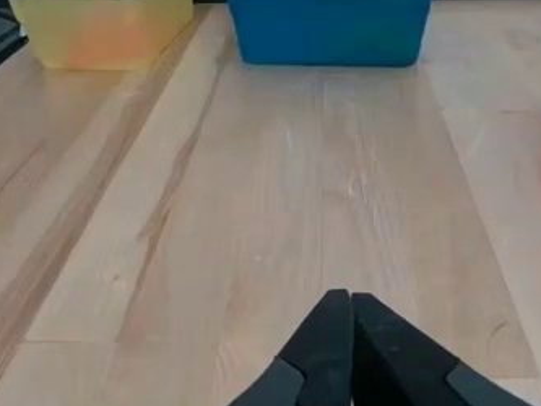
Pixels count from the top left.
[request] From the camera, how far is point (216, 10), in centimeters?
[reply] ~65.3 cm
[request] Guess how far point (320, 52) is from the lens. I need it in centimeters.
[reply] ~49.1 cm
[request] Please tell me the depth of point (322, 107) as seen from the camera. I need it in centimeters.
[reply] ~43.0 cm
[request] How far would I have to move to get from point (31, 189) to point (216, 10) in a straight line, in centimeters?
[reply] ~38.3 cm
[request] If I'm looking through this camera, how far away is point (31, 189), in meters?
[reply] ~0.358 m
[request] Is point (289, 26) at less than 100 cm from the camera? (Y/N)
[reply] Y
